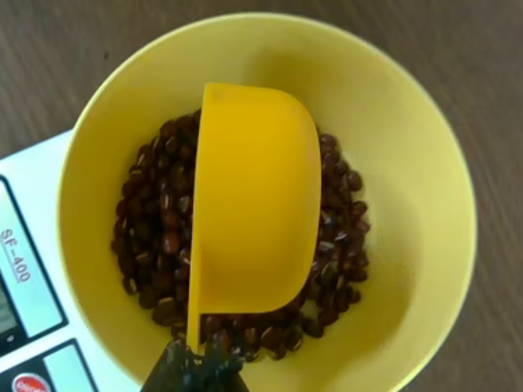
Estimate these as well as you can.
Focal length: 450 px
> After mirroring the image top-to-bottom, is the scale @ [32, 389] on the left or right side?
left
> To centre the scale @ [32, 389] in the shot, which way should the camera pan, right or left?
left
